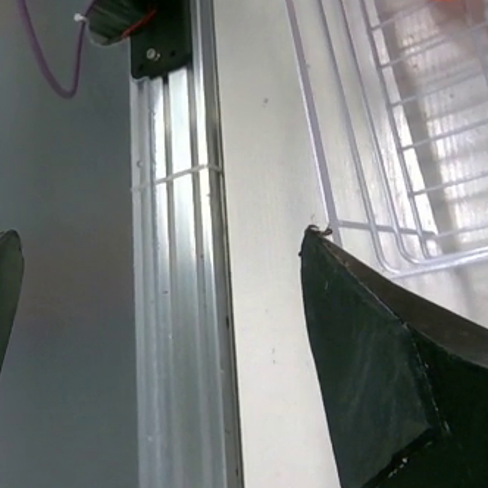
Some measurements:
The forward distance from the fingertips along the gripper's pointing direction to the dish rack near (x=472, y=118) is 7.2 inches.
